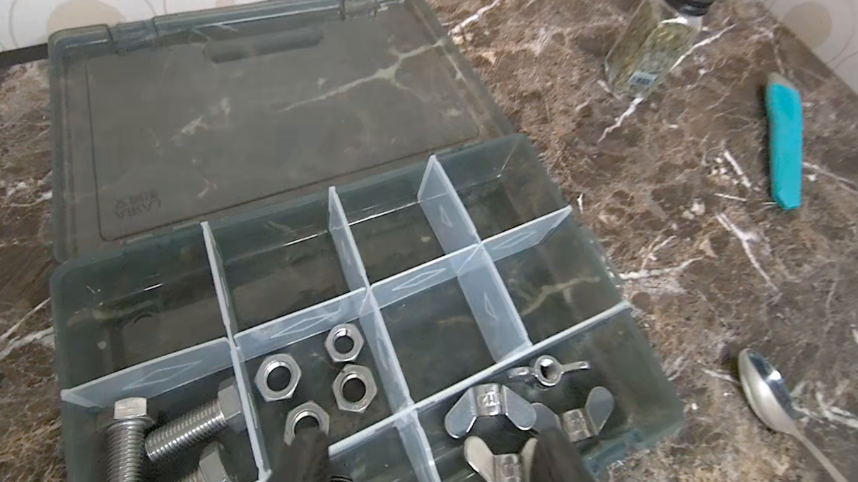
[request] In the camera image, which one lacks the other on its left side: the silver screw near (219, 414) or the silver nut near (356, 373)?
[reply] the silver screw
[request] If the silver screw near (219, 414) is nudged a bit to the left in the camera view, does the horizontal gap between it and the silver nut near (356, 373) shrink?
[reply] no
